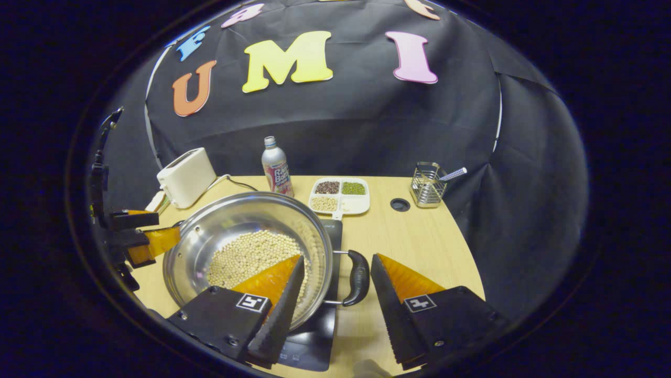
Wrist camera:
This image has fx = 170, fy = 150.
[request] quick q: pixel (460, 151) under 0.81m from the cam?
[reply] Yep.
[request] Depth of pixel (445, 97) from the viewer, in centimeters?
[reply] It's 41.5cm away.
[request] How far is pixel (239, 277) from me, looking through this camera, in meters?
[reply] 0.198m or so.
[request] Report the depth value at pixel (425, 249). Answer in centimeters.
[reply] It's 30.0cm away.
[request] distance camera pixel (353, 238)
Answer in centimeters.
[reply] Looks like 34.5cm.
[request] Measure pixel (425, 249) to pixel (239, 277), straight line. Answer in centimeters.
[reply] Looks like 34.9cm.
